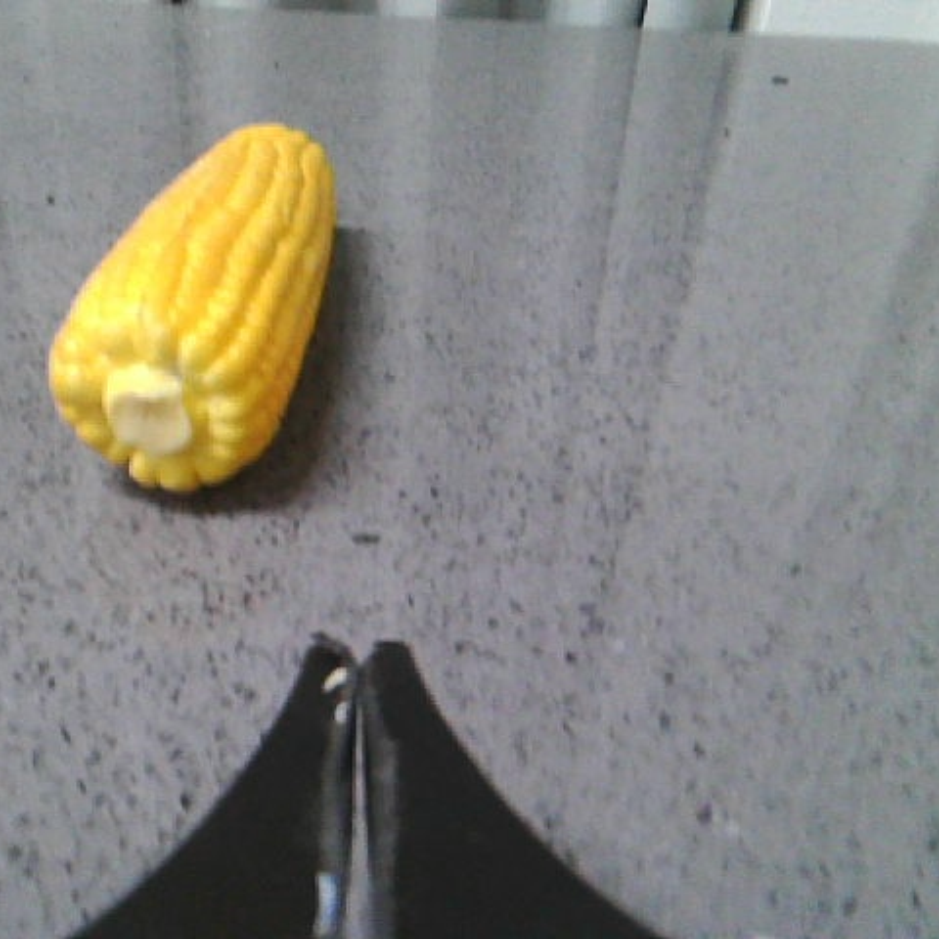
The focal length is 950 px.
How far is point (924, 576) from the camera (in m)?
0.204
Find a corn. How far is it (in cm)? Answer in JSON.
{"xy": [177, 357], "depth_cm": 19.2}
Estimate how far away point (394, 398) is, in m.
0.254
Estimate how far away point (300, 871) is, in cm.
6.7
